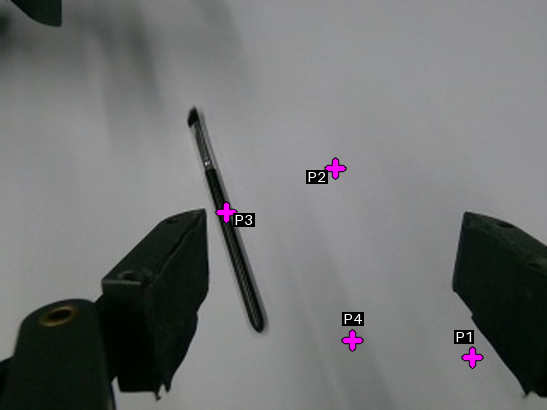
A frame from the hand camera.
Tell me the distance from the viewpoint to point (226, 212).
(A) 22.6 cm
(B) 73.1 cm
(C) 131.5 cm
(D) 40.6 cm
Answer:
A
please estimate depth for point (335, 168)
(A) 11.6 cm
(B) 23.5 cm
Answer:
B
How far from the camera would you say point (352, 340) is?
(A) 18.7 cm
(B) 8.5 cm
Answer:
A
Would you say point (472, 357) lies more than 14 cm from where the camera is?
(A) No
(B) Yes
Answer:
B
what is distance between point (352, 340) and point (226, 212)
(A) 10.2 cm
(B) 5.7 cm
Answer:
A
